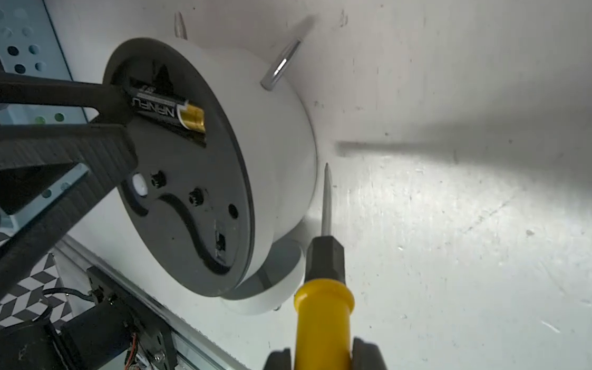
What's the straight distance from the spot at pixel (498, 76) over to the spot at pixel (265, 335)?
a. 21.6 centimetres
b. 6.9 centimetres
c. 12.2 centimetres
a.
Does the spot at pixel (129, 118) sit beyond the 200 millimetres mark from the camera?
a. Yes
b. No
b.
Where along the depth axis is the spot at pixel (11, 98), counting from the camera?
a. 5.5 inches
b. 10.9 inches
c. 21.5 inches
a.
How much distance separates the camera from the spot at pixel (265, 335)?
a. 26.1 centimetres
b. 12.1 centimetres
a.
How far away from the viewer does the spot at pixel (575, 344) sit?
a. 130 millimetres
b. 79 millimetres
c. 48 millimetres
a.
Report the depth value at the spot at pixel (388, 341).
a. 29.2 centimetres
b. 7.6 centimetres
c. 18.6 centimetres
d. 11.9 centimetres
c.
